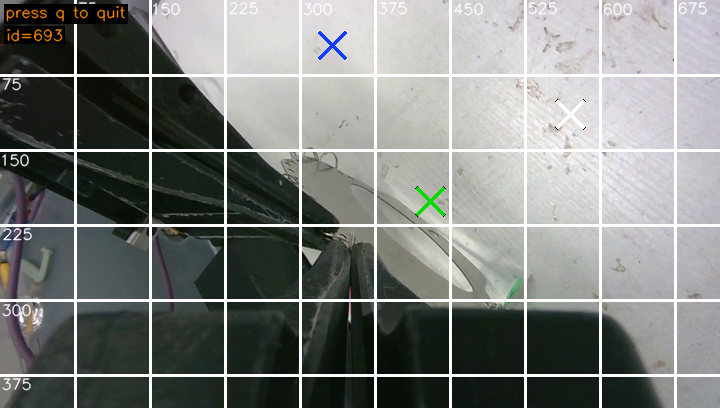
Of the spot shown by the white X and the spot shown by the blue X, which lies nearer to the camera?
spot shown by the white X
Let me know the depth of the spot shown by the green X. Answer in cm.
28.4
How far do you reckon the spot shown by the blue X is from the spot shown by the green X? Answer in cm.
17.8
